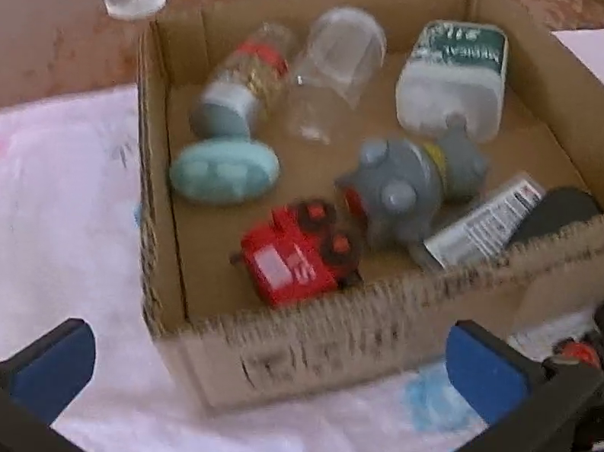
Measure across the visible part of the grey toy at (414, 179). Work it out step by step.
Real size ~ 7.1 cm
Opposite edges: (352, 213), (475, 147)
Apparent size = sqrt((475 - 352)**2 + (213 - 147)**2) = 140 px
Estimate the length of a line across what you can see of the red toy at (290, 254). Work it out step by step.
Real size ~ 5.0 cm
Opposite edges: (248, 268), (353, 234)
Apparent size = sqrt((353 - 248)**2 + (268 - 234)**2) = 110 px
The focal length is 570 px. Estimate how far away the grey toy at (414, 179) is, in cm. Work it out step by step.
Distance = focal length * real size / apparent size = 570 * 7.1 / 140 = 28.9 cm
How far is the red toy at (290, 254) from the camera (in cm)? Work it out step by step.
Distance = focal length * real size / apparent size = 570 * 5.0 / 110 = 25.9 cm
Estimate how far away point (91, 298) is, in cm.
28.7
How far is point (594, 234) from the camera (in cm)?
20.4
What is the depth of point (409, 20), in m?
0.398
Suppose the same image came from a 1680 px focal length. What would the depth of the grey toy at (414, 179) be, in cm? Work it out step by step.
Distance = focal length * real size / apparent size = 1680 * 7.1 / 140 = 85.2 cm
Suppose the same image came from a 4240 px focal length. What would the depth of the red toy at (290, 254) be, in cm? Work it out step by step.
Distance = focal length * real size / apparent size = 4240 * 5.0 / 110 = 192.7 cm
